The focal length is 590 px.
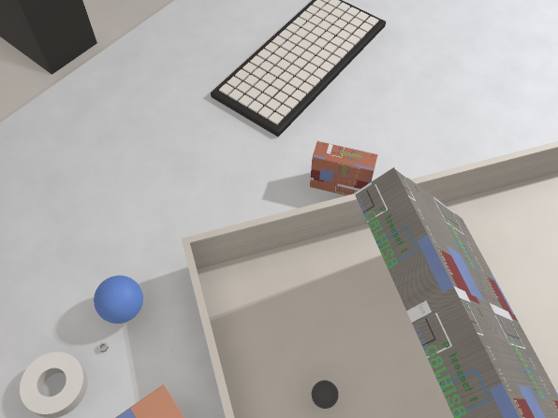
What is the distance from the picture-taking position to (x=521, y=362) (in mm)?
581

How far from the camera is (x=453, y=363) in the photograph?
509 millimetres

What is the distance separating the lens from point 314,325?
2.330 ft

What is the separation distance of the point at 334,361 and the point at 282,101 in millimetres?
397

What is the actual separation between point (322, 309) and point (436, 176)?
0.222 m

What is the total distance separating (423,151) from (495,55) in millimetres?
246

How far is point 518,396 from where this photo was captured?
49.8cm

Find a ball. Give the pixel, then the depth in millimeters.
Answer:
[118, 299], 673 millimeters

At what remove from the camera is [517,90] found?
0.918 meters

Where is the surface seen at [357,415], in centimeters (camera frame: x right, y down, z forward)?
(8.7, 23.1, 65.5)

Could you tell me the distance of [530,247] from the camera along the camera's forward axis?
2.517ft

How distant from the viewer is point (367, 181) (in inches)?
30.36

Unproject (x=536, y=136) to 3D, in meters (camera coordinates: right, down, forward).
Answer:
(0.385, -0.107, 0.868)

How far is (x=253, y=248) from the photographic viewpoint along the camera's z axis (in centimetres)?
74.7
